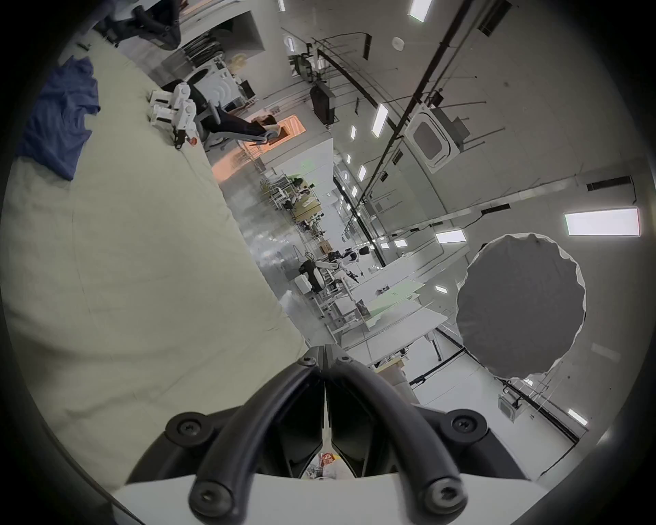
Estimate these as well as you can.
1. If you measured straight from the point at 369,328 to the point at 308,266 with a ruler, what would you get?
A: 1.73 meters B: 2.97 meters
A: 1.73 meters
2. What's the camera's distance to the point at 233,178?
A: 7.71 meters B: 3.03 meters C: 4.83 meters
B: 3.03 meters
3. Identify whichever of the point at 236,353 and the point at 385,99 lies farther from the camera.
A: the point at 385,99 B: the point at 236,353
A: the point at 385,99
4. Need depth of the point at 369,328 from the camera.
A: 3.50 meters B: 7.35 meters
A: 3.50 meters
